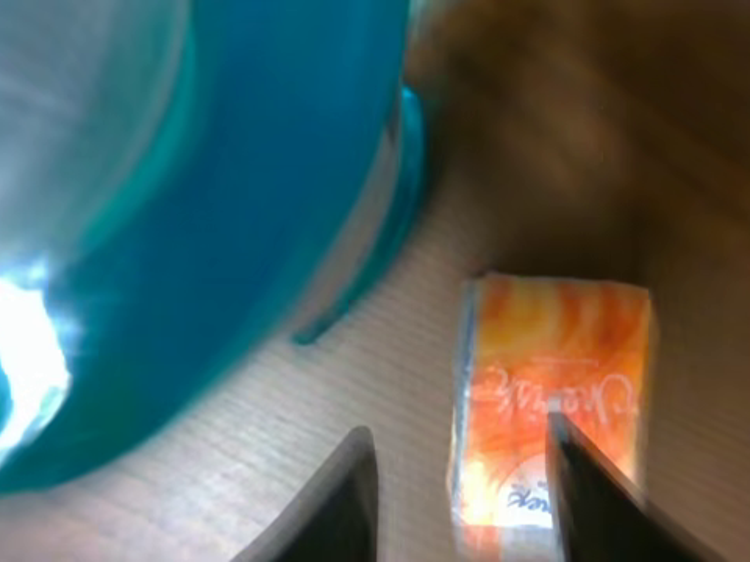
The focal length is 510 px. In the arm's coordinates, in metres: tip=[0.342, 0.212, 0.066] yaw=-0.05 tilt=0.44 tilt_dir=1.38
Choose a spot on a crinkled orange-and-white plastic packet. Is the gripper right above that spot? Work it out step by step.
Crinkled orange-and-white plastic packet: pixel (553, 348)
Going straight down, the gripper lands at: (429, 385)
Offset right in the image ≈ 0.034 m
Offset up in the image ≈ 0.016 m
Image right, in the arm's axes = (cos(yaw), sin(yaw)) = (cos(-0.05), sin(-0.05)) = (0.999, -0.050)
Image up, in the arm's axes = (-sin(yaw), cos(yaw)) = (0.050, 0.999)
Move = offset right × image right + offset up × image up = 0.034 × (0.999, -0.050) + 0.016 × (0.050, 0.999) = (0.035, 0.014) m
Goal = tip + move = (0.342, 0.212) + (0.035, 0.014) = (0.377, 0.226) m
Length of the move = √(0.035² + 0.014²) = 0.038 m
Lined up (within 0.02 m)? 0.038 ≥ 0.02, so no
